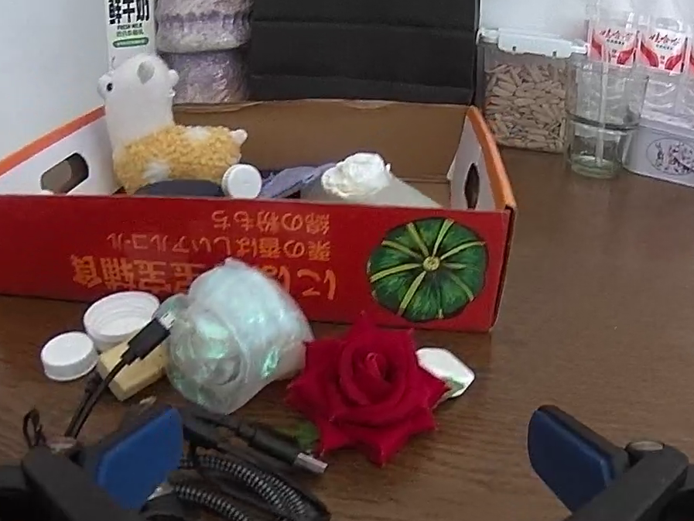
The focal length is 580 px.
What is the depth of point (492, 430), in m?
0.237
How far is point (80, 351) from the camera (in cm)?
26.2
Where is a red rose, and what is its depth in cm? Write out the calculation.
Location: (367, 394)
Edge pixels: (330, 338), (401, 448)
Span in pixels = √((401 - 330)² + (448 - 338)²) = 131 px
Real span ≈ 5.3 cm
Depth = focal length · real span / span in pixels = 580 · 5.3 / 131 = 23.5 cm
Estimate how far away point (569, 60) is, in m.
0.542
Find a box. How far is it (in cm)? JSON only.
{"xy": [45, 223], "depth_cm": 28.7}
